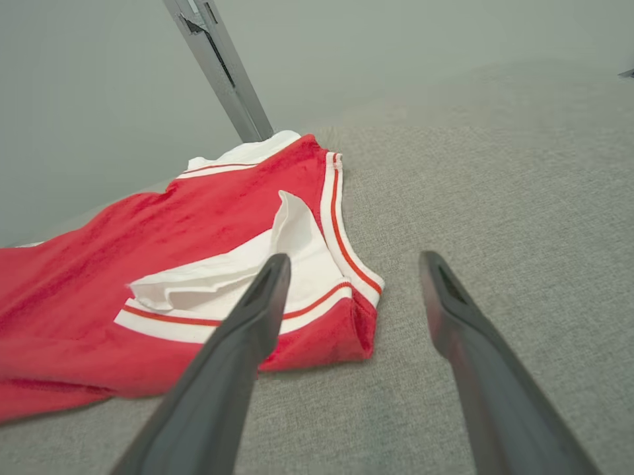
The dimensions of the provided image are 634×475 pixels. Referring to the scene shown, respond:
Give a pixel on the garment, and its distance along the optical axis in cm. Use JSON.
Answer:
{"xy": [139, 264], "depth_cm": 26.6}

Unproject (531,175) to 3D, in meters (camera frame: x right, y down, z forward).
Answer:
(0.151, -0.044, 0.215)

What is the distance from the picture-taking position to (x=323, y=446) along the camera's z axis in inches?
5.72

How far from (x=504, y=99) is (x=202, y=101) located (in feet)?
1.84

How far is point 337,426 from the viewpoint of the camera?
0.489ft

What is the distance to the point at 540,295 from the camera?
157mm

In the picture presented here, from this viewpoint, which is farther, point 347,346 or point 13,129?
point 13,129

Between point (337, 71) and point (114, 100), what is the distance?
432 mm

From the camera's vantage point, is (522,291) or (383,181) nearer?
(522,291)

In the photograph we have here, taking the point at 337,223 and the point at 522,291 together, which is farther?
the point at 337,223

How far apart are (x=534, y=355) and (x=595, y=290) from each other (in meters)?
0.05

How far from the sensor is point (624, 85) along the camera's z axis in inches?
10.50

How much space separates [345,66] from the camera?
654mm

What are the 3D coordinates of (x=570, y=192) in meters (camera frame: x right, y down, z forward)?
(0.164, -0.029, 0.196)

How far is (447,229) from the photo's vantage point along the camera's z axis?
0.20 m

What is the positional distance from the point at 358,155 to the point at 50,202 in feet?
2.48

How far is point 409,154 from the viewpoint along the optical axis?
0.28 metres

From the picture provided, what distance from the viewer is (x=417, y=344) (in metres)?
0.16
